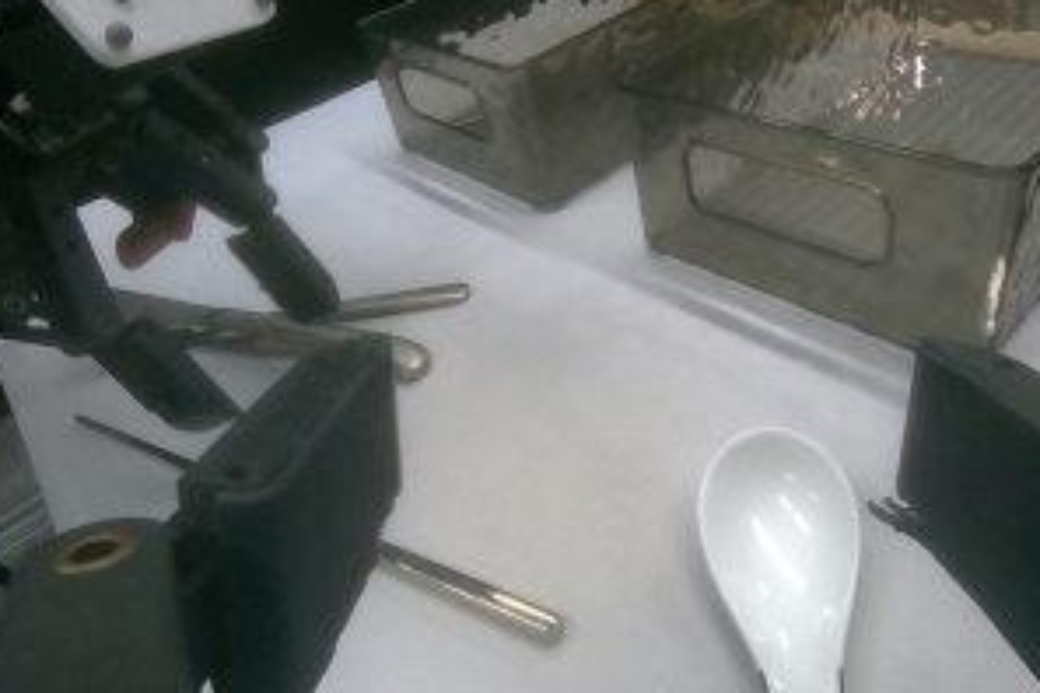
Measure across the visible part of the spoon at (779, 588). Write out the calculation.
Actual span ≈ 3.3 cm
Opposite edges: (719, 588), (852, 588)
Span in the image = 852 − 719 = 133 px
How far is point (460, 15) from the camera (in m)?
0.463
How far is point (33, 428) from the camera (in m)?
0.320
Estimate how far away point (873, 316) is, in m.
0.265
